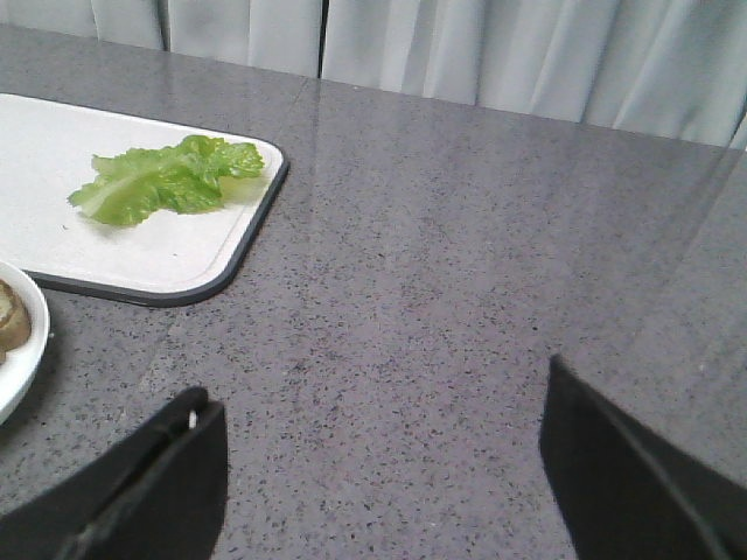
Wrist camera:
Operator: Distance the end effector must still advance to draw even with the crinkled green lettuce (mm)?
Robot: Roughly 331 mm.
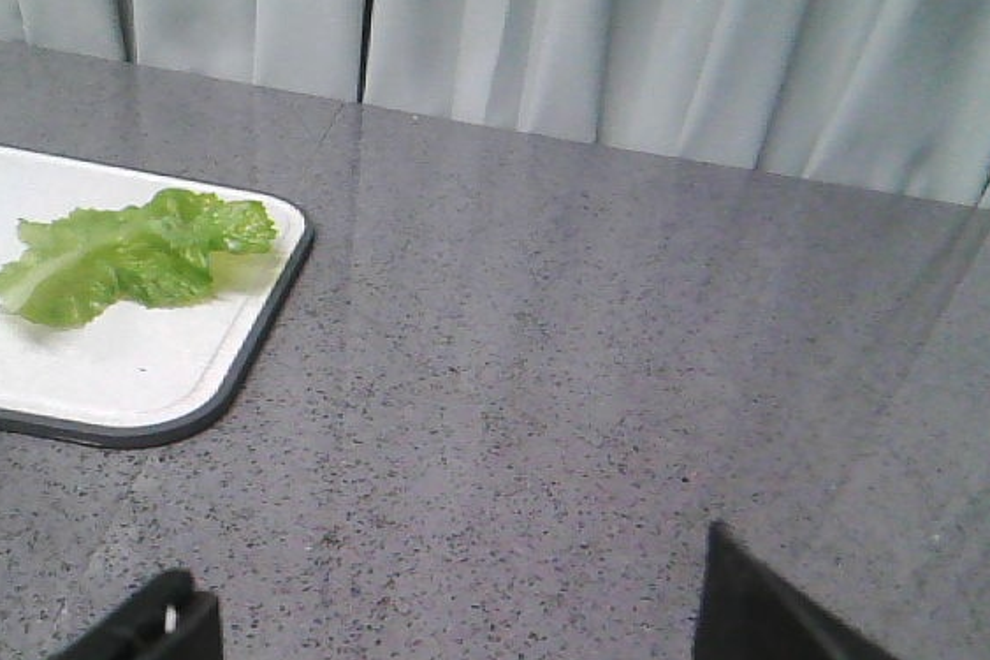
Operator: Distance the end effector must still advance to draw even with the crinkled green lettuce (mm)?
Robot: Roughly 333 mm.
